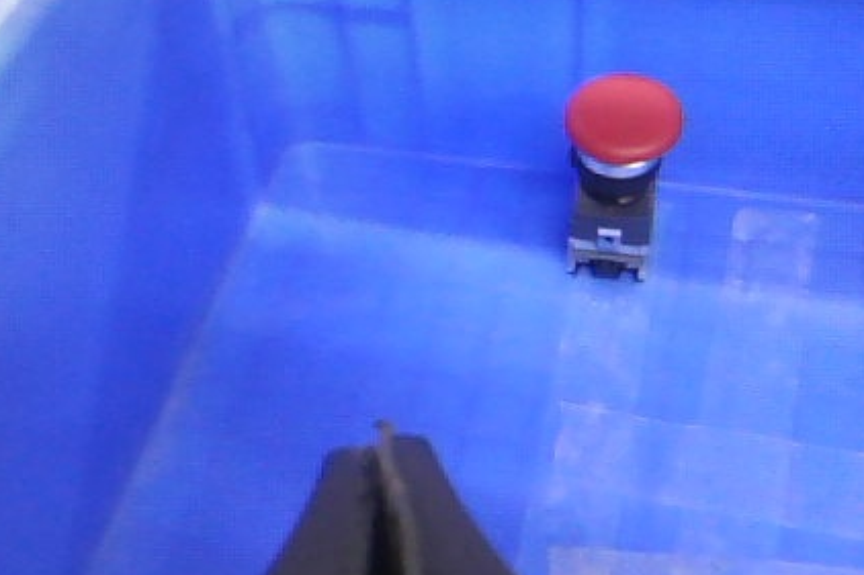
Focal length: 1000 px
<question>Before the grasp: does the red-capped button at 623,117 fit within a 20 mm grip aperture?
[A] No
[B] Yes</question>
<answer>[A] No</answer>
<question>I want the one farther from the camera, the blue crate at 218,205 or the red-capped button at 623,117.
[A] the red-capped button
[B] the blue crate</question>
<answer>[B] the blue crate</answer>
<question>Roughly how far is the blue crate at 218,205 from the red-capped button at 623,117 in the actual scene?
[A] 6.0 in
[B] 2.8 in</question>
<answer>[A] 6.0 in</answer>
